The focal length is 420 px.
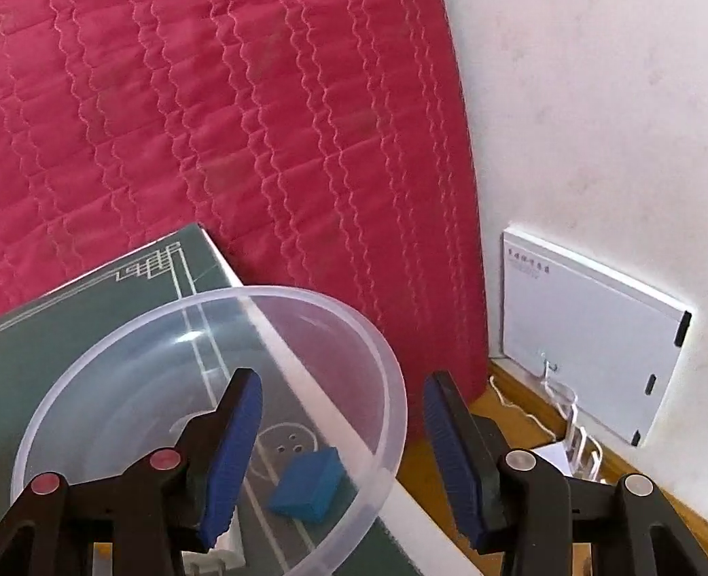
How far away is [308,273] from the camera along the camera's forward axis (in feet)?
2.051

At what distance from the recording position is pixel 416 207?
0.686 metres

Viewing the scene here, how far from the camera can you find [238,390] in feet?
0.337

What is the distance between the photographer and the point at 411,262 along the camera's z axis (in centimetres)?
72.5

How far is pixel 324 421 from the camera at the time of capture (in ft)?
0.697

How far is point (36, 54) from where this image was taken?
330 millimetres

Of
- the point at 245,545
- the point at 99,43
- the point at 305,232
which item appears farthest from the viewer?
the point at 305,232

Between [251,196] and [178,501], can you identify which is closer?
[178,501]

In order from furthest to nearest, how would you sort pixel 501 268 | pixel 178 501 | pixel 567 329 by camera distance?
pixel 501 268 → pixel 567 329 → pixel 178 501

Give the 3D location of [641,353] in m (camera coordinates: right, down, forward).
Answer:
(0.462, 0.110, 0.550)

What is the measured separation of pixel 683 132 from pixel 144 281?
65.8 cm

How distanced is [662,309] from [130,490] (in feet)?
2.135

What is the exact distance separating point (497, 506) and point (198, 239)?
447mm

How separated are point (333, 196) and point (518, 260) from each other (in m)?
0.381

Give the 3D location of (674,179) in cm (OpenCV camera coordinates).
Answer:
(42.2, -13.5, 41.5)

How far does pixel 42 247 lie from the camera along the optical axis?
42.6 cm

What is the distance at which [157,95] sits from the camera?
434 mm

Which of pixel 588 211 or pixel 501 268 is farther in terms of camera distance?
pixel 501 268

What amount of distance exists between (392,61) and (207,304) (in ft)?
1.586

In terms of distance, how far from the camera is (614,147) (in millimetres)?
482

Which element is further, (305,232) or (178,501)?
(305,232)

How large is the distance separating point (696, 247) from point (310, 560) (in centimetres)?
57.9

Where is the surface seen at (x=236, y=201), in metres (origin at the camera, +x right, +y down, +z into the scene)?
(-0.158, -0.115, 0.537)
